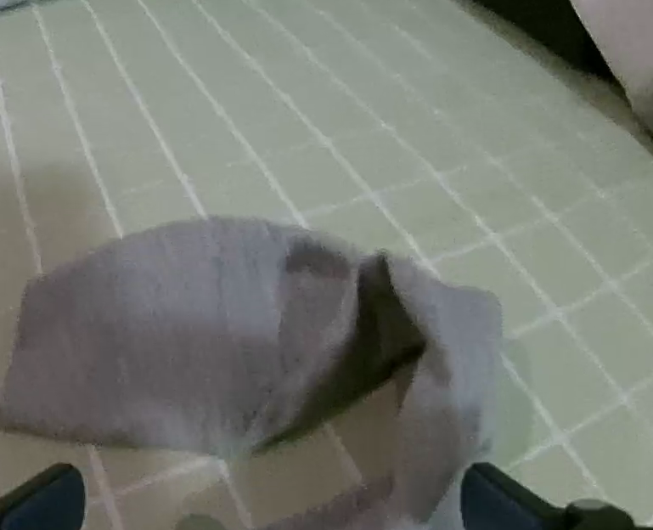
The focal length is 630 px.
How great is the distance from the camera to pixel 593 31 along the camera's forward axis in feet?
1.209

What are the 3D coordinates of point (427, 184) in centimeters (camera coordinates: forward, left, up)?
(30.7, -5.0, 4.0)

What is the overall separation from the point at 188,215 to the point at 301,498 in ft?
0.456

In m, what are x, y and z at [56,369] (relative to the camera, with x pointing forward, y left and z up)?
(0.207, 0.095, -0.036)

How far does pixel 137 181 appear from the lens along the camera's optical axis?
0.955 ft

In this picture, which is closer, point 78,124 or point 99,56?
point 78,124

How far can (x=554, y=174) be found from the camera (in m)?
0.324

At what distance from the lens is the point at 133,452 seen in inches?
7.75

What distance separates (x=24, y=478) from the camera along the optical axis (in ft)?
0.605

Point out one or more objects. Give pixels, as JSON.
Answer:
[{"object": "garment", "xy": [198, 344]}]

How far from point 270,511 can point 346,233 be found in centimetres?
13.0

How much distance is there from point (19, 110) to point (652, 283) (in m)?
0.348

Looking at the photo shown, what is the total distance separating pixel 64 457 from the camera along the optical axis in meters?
0.192

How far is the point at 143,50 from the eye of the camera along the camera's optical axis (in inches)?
14.97

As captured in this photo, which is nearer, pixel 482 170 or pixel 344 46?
pixel 482 170

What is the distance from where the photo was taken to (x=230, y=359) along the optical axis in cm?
21.1

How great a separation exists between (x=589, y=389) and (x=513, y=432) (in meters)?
0.041

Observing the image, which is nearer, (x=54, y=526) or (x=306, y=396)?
(x=54, y=526)
